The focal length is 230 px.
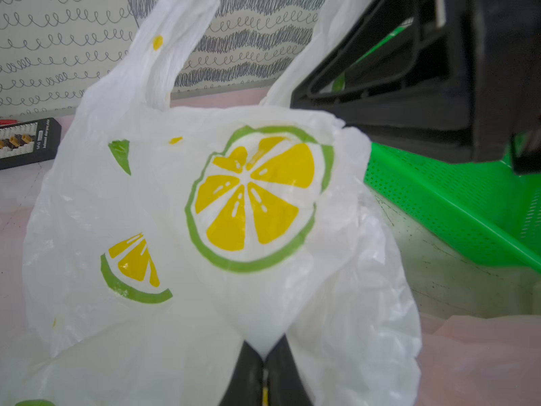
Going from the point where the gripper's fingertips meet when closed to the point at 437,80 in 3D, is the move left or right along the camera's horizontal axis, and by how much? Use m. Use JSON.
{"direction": "right", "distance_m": 0.052}

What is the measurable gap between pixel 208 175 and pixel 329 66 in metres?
0.076

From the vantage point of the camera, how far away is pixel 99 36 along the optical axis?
1.107 ft

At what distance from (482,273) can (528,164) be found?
300 millimetres

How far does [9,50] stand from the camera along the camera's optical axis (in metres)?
0.322

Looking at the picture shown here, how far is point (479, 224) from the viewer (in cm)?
24.0

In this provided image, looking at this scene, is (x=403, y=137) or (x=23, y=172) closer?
(x=403, y=137)

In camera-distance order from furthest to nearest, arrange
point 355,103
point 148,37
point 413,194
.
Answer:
point 413,194 → point 148,37 → point 355,103

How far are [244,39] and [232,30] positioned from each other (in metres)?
0.026

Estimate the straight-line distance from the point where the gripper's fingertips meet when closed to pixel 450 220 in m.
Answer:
0.286

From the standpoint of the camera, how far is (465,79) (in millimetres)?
61

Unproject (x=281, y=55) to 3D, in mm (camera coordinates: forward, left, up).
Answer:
(444, -21, 272)

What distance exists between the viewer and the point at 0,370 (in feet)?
0.785

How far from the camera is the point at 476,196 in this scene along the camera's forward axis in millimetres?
368

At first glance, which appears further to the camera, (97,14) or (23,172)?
(23,172)

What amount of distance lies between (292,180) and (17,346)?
365 millimetres

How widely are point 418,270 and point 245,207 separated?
0.315 metres

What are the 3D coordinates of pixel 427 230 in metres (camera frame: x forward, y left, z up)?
(0.340, -0.229, -0.037)

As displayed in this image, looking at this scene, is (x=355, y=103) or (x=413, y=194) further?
(x=413, y=194)

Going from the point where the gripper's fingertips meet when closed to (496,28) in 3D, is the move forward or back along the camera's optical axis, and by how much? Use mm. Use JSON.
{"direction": "back", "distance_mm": 46}

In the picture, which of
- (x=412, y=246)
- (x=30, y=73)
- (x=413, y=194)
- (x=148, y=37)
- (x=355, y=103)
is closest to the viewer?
(x=355, y=103)

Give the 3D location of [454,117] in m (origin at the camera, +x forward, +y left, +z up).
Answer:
(0.069, -0.055, 0.024)

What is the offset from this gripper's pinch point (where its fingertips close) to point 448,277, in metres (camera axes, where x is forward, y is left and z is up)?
(0.216, -0.240, -0.045)

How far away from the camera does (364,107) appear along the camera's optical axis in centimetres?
8.4

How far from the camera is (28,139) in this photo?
34.0 cm

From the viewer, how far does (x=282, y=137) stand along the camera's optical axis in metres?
0.096
